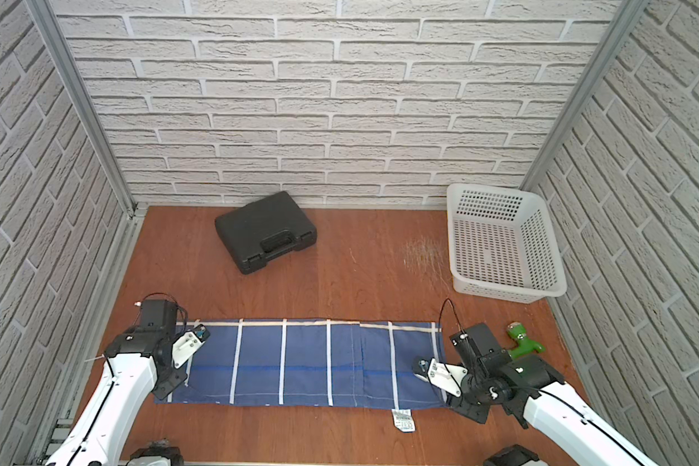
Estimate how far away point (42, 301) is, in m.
0.854
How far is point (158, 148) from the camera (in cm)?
111.0
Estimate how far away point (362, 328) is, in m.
0.931
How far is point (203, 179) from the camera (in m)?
1.188
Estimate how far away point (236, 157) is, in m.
1.140
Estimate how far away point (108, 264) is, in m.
1.148
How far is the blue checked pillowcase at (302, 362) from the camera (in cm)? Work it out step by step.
True span ≈ 19.2 cm
Edges: (302, 319), (302, 405)
Span in pixels = 405 − 319 = 86 px
Focal length ≈ 400 px
Distance from the camera = focal length × true span / span in pixels = 400 × 19.2 / 86 = 89.3 cm
